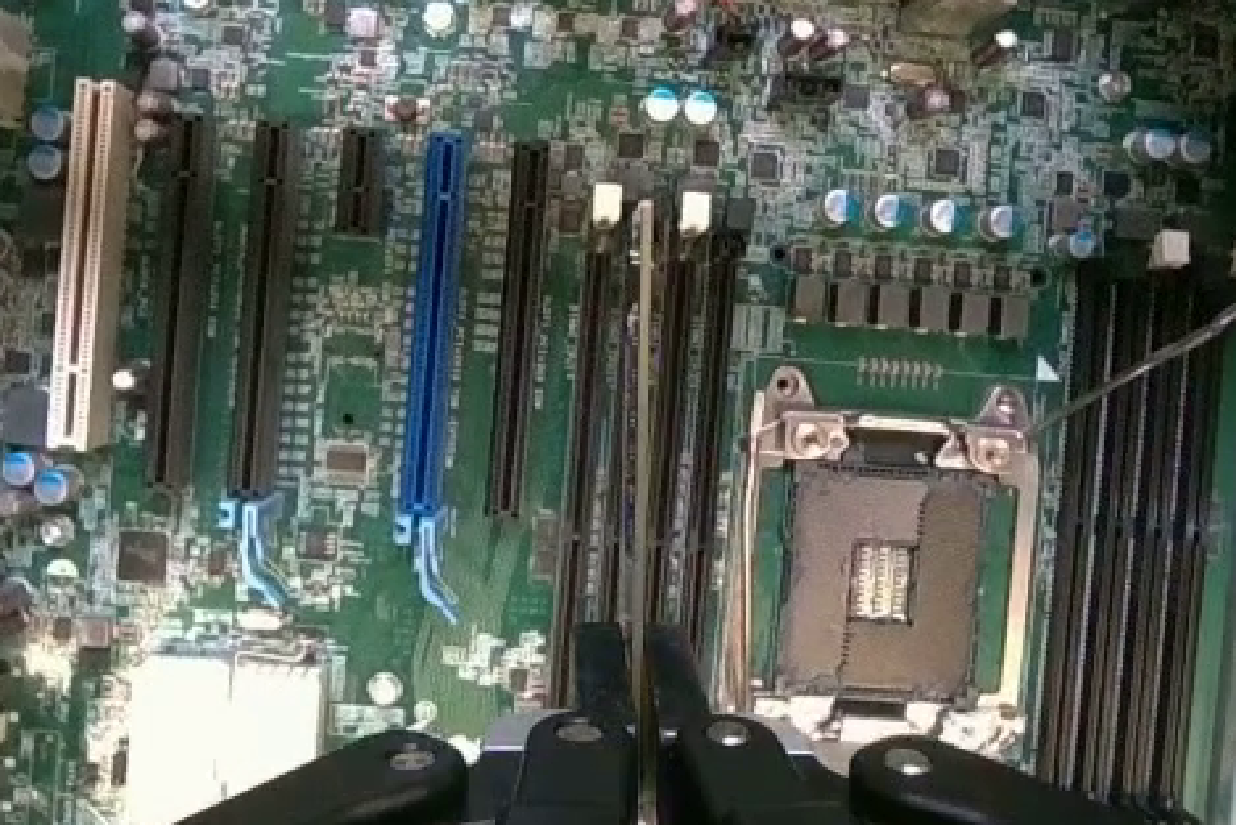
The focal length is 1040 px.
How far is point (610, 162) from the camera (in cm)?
25.6
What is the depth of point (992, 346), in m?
0.26
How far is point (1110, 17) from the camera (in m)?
0.26
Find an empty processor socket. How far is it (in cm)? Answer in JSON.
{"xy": [889, 554], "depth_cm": 25.8}
